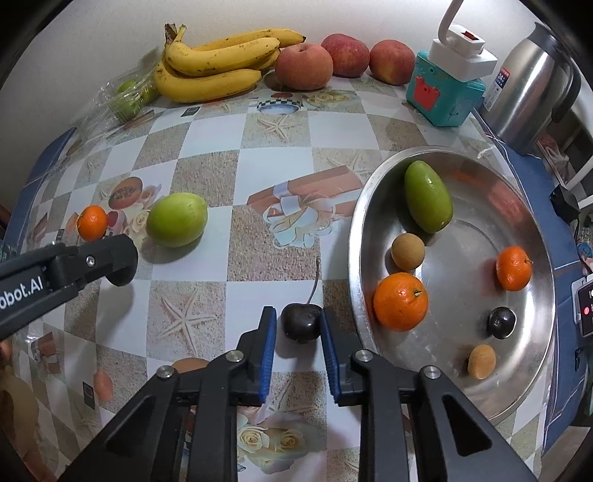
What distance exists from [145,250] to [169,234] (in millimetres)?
50

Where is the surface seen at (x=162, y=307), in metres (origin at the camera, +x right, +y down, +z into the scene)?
(-0.101, 0.040, 0.149)

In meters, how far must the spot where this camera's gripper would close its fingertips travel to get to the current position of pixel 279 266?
0.04

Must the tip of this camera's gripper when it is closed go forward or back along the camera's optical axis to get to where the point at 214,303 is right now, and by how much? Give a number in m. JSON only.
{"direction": "forward", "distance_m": 0.021}

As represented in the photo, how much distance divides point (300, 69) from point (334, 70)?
84mm

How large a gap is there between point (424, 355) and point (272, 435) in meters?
0.12

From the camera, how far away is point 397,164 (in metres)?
0.15

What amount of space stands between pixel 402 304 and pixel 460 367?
0.09 metres

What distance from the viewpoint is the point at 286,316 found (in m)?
0.13

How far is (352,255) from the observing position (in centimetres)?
12.7

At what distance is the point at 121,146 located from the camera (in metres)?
0.21

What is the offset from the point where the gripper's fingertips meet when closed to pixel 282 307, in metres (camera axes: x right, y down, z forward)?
(-0.009, -0.001, 0.020)

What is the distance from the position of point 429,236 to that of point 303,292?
113 millimetres

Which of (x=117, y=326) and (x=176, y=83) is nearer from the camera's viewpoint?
(x=117, y=326)

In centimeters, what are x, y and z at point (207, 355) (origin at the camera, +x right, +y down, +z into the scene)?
(-6.1, 6.9, 13.8)

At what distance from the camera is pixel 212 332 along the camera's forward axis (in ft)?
0.47

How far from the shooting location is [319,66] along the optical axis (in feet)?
0.64

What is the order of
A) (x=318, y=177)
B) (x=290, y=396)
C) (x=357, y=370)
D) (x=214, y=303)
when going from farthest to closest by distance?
(x=318, y=177), (x=214, y=303), (x=290, y=396), (x=357, y=370)

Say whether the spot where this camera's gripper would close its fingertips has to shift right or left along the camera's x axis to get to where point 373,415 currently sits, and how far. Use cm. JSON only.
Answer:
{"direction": "right", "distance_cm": 2.1}

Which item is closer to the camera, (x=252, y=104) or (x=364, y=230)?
(x=364, y=230)

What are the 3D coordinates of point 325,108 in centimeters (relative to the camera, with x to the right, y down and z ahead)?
(3.4, -16.5, 21.7)

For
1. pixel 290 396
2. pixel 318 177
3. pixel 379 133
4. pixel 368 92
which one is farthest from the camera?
pixel 368 92

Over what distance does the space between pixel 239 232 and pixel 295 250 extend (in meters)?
0.04

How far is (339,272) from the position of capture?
0.513 feet

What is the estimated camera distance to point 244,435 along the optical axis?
0.380 feet

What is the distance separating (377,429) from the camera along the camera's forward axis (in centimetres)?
4.5

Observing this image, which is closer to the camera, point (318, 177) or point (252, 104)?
point (318, 177)
